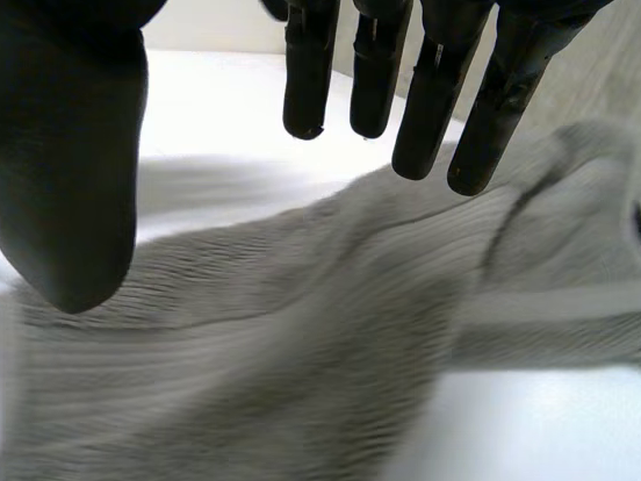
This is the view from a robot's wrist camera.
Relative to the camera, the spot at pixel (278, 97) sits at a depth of 62.2 centimeters.
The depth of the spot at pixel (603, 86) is 59.6 centimeters.
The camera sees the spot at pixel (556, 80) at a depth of 63.0 centimeters.
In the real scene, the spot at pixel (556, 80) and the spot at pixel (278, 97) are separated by 37.5 centimeters, point to point.
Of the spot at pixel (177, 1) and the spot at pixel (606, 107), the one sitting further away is the spot at pixel (177, 1).
